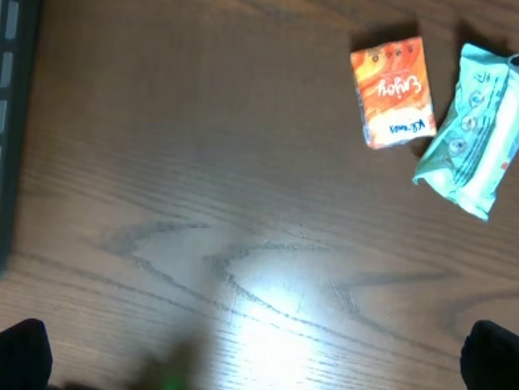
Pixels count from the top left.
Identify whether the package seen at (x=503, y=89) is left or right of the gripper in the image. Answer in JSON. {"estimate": "right"}
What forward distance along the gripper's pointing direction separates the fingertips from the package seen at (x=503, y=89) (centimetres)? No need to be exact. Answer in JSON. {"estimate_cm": 25}
